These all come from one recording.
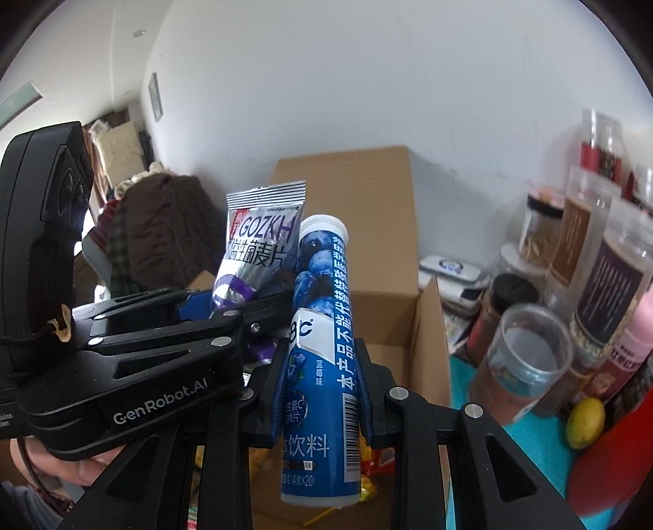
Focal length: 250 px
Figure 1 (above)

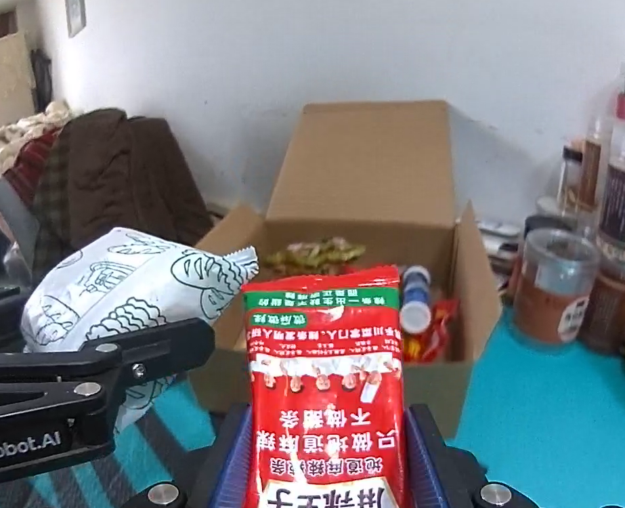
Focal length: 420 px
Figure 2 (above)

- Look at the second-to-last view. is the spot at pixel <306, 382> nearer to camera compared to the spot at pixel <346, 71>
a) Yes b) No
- a
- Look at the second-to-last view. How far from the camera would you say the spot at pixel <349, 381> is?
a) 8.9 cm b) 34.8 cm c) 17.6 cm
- a
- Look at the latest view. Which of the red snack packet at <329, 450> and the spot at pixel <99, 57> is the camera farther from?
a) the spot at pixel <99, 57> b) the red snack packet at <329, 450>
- a
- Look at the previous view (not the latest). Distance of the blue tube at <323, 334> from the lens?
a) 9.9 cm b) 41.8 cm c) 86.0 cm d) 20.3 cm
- a
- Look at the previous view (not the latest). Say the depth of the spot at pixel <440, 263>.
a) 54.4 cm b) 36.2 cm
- b
